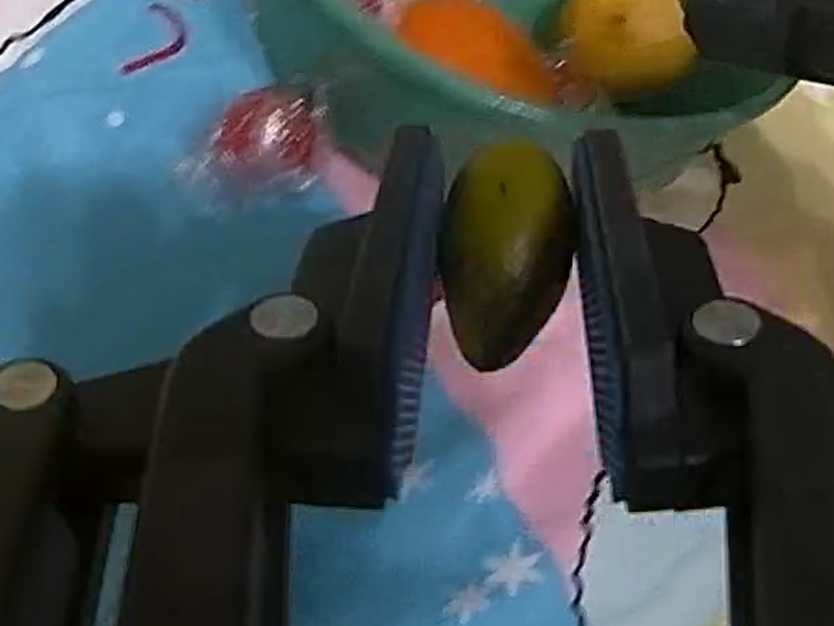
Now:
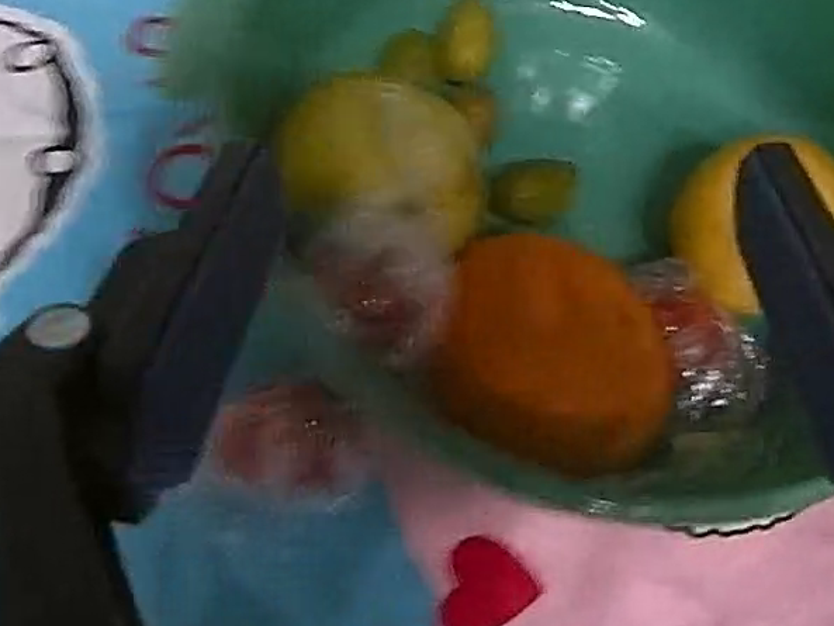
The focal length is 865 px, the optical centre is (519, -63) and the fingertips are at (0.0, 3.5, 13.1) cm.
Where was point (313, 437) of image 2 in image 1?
[295, 123]
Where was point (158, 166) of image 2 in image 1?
out of view
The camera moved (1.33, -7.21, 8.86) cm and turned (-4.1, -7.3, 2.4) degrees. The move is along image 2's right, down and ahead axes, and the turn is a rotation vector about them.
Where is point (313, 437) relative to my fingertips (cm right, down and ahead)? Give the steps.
Same point in image 1: (295, 123)
Lens distortion: too large to triangulate
Depth by eye ≈ 16.0 cm
Right of the camera ≈ -4.4 cm
Down from the camera ≈ 10.8 cm
Offset = (right, down, depth) − fingertips = (-4.4, 10.8, 16.0) − (0.0, 3.5, 13.1) = (-4.4, 7.3, 2.9) cm
Would closing now pinch that exact spot? no
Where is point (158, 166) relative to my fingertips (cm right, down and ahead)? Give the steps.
Same point in image 1: out of view, so can't triangulate
Depth by eye ≈ 22.5 cm
Right of the camera ≈ -10.3 cm
Down from the camera ≈ 6.5 cm
Offset = (right, down, depth) − fingertips = (-10.3, 6.5, 22.5) − (0.0, 3.5, 13.1) = (-10.3, 3.0, 9.4) cm
Would closing now pinch that exact spot? no
